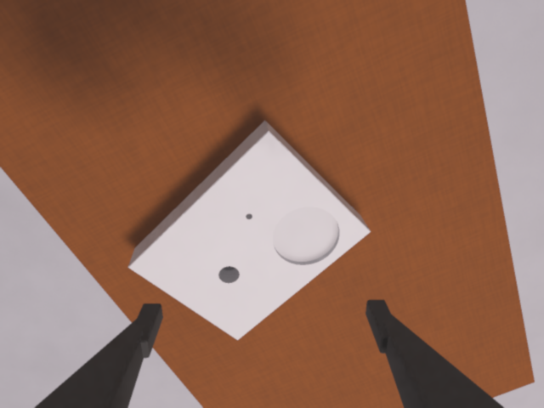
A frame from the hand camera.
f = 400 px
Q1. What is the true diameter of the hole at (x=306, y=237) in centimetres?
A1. 4

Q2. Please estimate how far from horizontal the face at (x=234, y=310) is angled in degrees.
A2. 0

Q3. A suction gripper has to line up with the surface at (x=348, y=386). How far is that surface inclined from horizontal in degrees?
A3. 0

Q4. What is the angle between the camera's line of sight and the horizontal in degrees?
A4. 63

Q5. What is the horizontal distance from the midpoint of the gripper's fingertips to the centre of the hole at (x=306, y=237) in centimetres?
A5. 5

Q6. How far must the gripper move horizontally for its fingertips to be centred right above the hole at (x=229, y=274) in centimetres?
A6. 6

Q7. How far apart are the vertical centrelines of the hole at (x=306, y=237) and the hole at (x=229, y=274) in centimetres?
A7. 6

